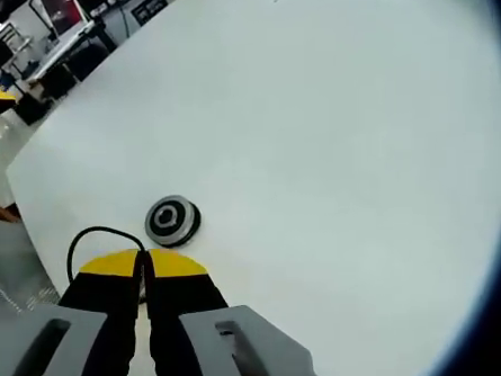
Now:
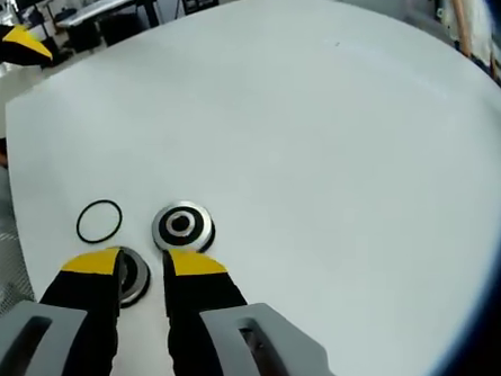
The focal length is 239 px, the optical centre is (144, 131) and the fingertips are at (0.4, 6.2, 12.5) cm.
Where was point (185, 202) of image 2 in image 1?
[168, 197]
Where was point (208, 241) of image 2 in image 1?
[193, 226]
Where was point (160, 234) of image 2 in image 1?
[151, 229]
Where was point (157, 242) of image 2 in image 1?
[150, 237]
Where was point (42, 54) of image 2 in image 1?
[10, 99]
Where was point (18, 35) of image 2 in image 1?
out of view
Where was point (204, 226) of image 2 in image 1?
[186, 214]
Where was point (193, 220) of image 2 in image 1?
[175, 211]
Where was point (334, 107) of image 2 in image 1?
[289, 59]
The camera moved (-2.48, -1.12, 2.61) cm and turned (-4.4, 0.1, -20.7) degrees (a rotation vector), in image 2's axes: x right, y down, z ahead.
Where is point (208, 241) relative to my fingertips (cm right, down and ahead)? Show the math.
Same point in image 1: (193, 226)
Lens distortion: too large to triangulate
Estimated depth ≈ 14.3 cm
Right of the camera ≈ 4.3 cm
Down from the camera ≈ 7.3 cm
From the fingertips = (right, down, depth) − fingertips = (4.3, 7.3, 14.3) − (0.4, 6.2, 12.5) = (3.9, 1.1, 1.8) cm
Between the fingers? no
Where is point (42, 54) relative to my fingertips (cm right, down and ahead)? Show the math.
Same point in image 1: (10, 99)
Lens distortion: too large to triangulate
Estimated depth ≈ 15.9 cm
Right of the camera ≈ -7.6 cm
Down from the camera ≈ -5.7 cm
From the fingertips = (right, down, depth) − fingertips = (-7.6, -5.7, 15.9) − (0.4, 6.2, 12.5) = (-8.0, -11.9, 3.4) cm
Between the fingers? no
